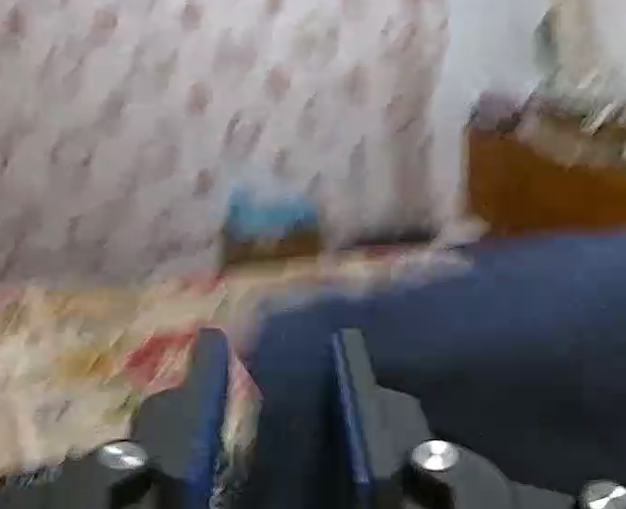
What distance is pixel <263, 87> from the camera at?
Measured from the camera, pixel <263, 87> is 2.06 metres away.
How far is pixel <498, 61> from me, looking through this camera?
The range from the camera to pixel <498, 61> is 2.34 metres.
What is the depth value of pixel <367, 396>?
From where the picture was taken, pixel <367, 396> is about 0.09 metres away.
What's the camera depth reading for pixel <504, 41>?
Pixel <504, 41> is at a depth of 2.32 metres.
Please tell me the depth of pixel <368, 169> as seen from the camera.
The depth of pixel <368, 169> is 2.28 metres.
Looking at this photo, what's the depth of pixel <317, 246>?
Pixel <317, 246> is at a depth of 2.04 metres.
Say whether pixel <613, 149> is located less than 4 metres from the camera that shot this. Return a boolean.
True
